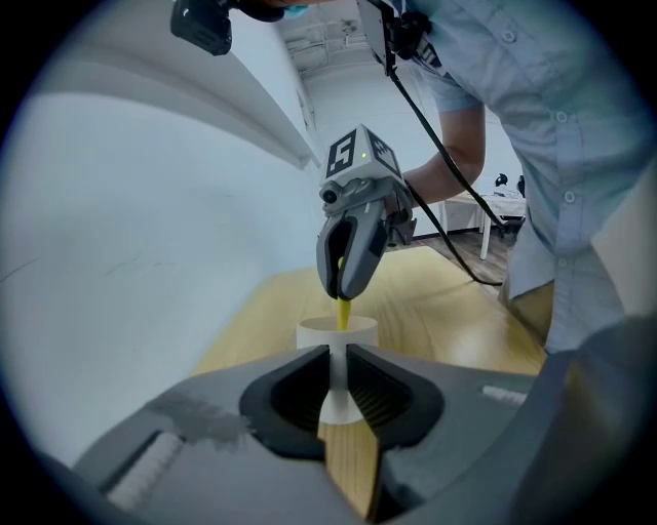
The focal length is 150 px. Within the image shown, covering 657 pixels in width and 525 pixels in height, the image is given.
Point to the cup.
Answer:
(338, 333)

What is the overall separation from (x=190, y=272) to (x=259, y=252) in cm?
30.7

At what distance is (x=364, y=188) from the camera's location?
5.91 inches

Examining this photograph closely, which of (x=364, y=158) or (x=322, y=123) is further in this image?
(x=322, y=123)

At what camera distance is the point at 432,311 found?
0.798 feet

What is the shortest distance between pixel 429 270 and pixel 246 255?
1.858 ft

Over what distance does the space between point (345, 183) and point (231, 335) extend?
0.38m

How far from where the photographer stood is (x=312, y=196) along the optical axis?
1.72 metres

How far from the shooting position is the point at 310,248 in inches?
53.53

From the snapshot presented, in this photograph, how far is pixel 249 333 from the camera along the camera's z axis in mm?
300

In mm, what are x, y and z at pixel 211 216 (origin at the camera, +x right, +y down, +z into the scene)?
(-328, -132, 359)

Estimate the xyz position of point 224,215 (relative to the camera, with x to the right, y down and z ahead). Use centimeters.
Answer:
(-32.5, -14.9, 40.8)

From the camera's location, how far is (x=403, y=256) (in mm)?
466

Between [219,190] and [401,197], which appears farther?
[219,190]

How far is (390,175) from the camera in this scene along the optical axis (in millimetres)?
141

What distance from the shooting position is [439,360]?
0.536 feet

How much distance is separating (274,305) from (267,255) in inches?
12.21

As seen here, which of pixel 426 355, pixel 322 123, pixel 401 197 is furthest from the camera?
pixel 322 123
